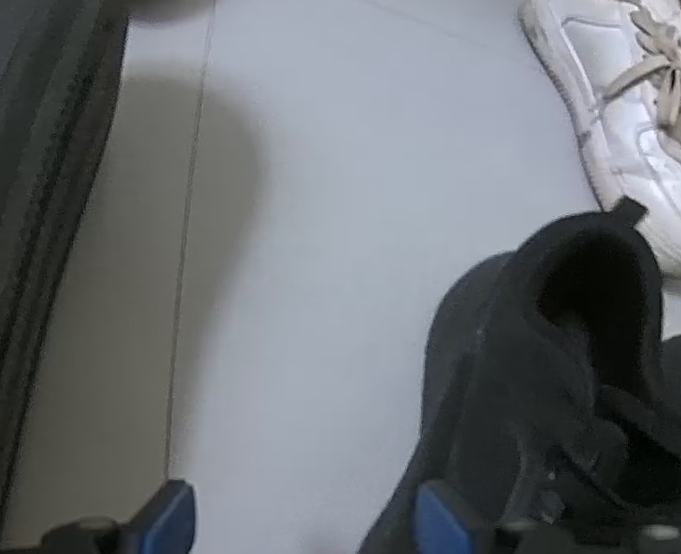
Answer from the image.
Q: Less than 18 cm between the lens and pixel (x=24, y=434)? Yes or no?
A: No.
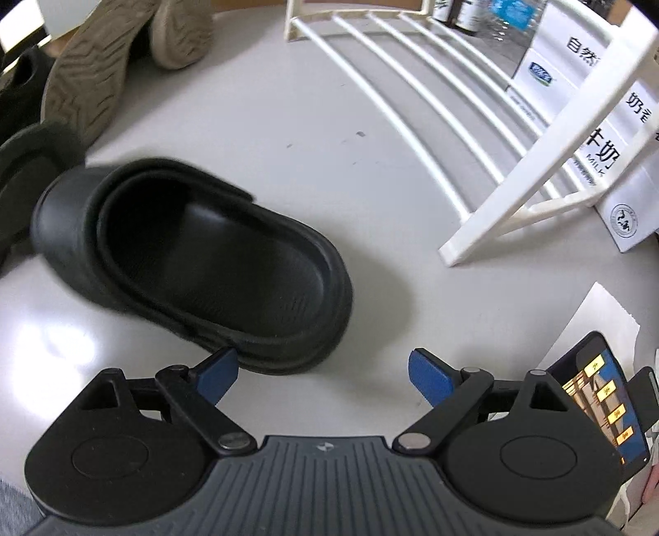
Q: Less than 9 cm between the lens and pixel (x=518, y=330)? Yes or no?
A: No.
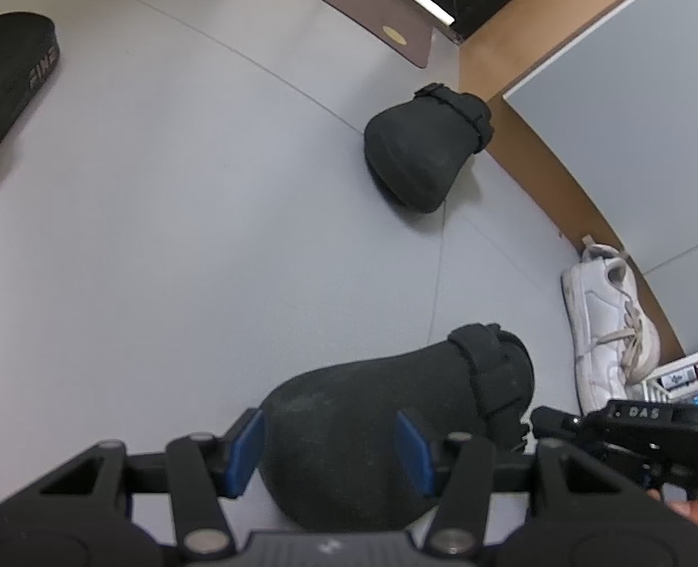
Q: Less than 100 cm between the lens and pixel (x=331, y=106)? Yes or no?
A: Yes.
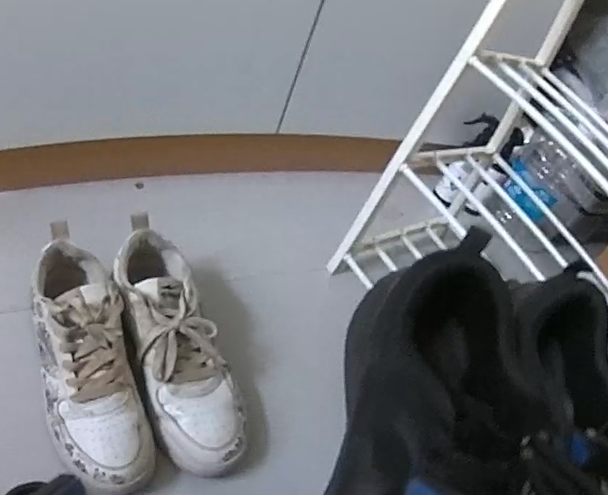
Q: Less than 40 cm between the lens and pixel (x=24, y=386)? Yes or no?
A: No.
